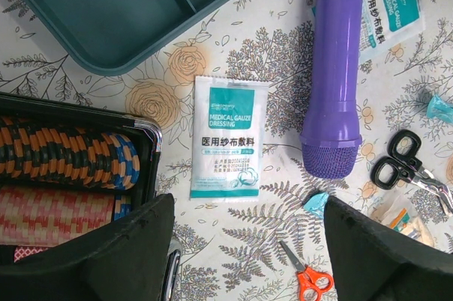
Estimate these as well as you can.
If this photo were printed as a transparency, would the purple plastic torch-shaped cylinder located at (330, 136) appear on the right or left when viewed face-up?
Right

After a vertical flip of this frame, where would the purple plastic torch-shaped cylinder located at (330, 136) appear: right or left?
Right

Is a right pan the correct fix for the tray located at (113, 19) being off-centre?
No

